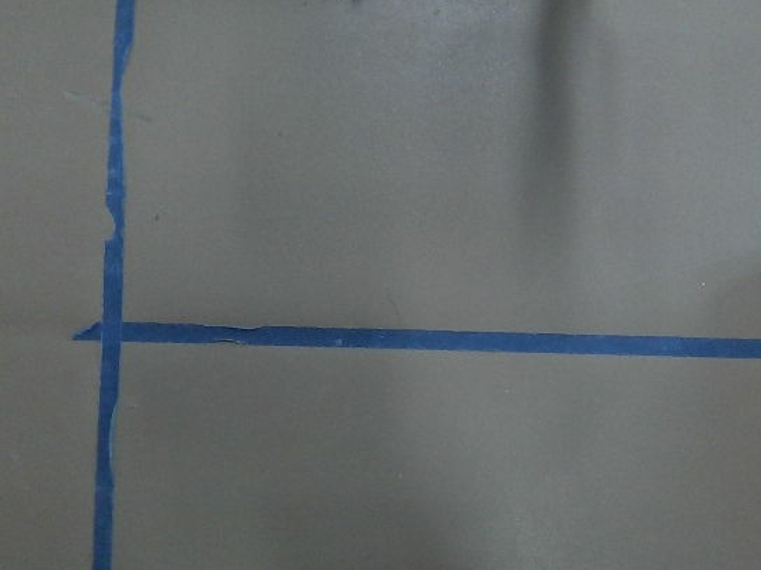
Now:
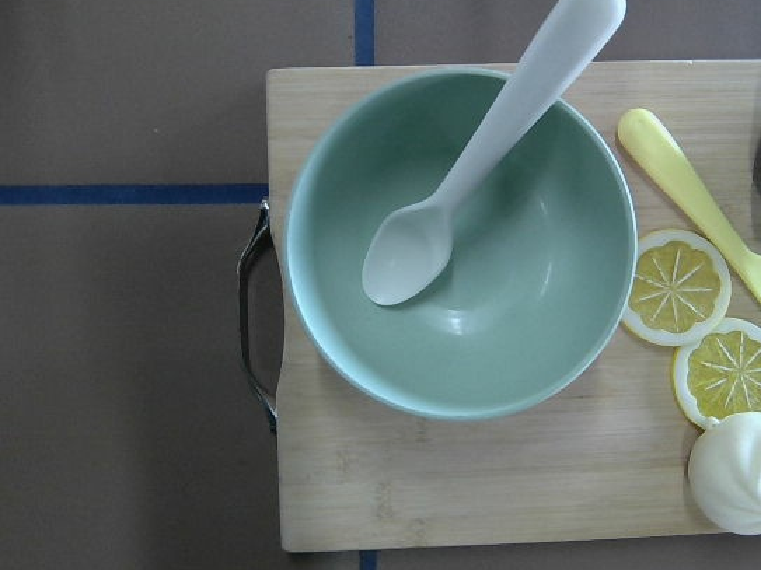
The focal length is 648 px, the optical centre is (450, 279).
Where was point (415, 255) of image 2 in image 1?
out of view
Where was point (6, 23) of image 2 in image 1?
[559, 172]
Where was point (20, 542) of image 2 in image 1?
out of view
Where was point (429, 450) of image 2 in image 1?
out of view
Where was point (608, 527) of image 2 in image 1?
out of view
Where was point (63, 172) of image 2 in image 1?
[610, 323]
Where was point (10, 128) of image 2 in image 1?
[559, 277]
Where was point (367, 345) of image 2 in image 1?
out of view
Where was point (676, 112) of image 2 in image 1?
out of view
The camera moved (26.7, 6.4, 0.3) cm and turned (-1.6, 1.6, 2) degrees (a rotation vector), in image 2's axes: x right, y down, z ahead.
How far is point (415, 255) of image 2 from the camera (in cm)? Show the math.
Match in image 1: out of view, so can't triangulate
Estimated depth ≈ 28.4 cm
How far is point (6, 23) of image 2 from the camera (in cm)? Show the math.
Match in image 1: (559, 172)
Lens distortion: small
Without the rotation = (559, 172) rotated by (1.6, -1.6, -2) degrees = (537, 150)
Shift in x = 537 − 6 = 531 px
Pixels from centre = 537 − 450 = 87 px
Depth = (focal length × move right − pixels from centre × move ahead) ÷ shift = (648 × 26.7 − 87 × 0.3) ÷ 531 = (17301.6 − 26.1) ÷ 531 = 17275.5 ÷ 531 = 32.5 cm
